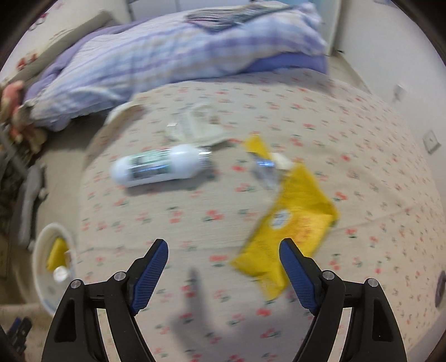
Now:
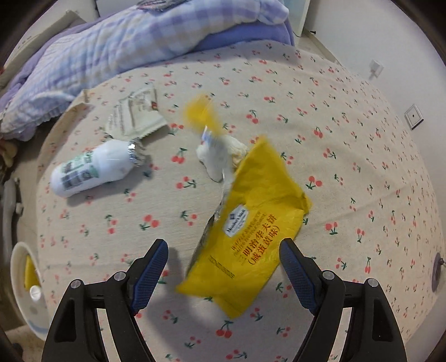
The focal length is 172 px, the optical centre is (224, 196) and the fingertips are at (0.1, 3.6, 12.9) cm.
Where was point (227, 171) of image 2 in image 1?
[276, 182]
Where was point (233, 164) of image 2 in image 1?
[280, 177]
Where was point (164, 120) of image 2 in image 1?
[227, 134]
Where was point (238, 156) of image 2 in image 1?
[287, 171]
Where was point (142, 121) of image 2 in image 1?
[207, 132]
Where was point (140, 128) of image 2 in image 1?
[206, 138]
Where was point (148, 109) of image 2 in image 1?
[207, 122]
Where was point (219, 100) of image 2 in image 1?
[269, 123]
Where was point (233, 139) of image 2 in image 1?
[283, 158]
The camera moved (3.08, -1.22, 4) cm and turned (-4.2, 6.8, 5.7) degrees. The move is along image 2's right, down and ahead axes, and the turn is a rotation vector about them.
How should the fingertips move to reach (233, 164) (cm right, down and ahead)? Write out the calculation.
In image 1: (280, 177)
Lens distortion: too large to triangulate
Depth by eye ≈ 13.5 cm
Right of the camera = (x - centre x) × depth / focal length = (233 - 224) × 13.5 / 172 = 0.7 cm
Down from the camera = (y - centre y) × depth / focal length = (164 - 196) × 13.5 / 172 = -2.5 cm
Offset = (right, down, depth) - fingertips = (0.7, -2.5, 13.5) - (0.1, 3.6, 12.9) = (0.6, -6.1, 0.6) cm
Would the fingertips close on that exact spot? no
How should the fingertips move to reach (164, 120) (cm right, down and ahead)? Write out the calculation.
In image 1: (227, 134)
Lens distortion: too large to triangulate
Depth by eye ≈ 15.6 cm
Right of the camera ≈ -6.2 cm
Down from the camera ≈ -7.8 cm
Offset = (right, down, depth) - fingertips = (-6.2, -7.8, 15.6) - (0.1, 3.6, 12.9) = (-6.3, -11.4, 2.7) cm
Would the fingertips close on that exact spot? no
